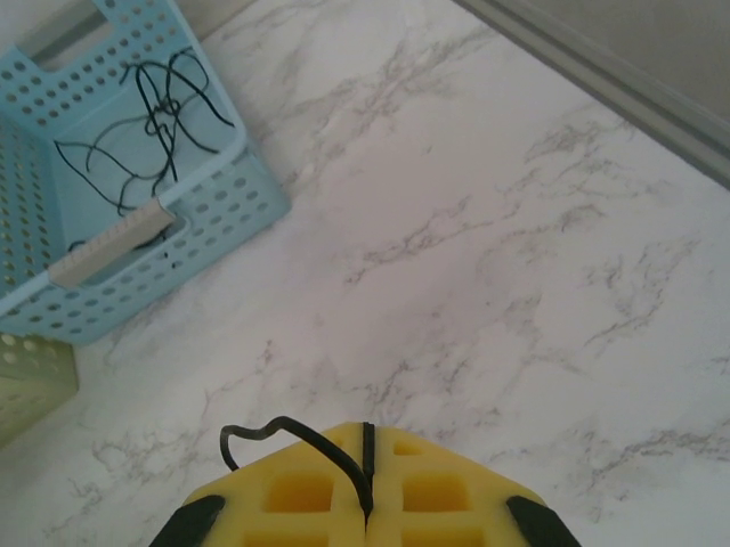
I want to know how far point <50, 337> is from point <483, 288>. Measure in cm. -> roughly 29.3 cm
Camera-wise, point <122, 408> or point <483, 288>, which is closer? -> point <483, 288>
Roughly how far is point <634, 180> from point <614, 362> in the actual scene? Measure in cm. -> roughly 11.1 cm
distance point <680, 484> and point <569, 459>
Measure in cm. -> roughly 4.5 cm
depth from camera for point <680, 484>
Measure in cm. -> roughly 20.0 cm
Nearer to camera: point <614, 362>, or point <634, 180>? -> point <614, 362>
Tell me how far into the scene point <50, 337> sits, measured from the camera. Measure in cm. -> roughly 31.0 cm
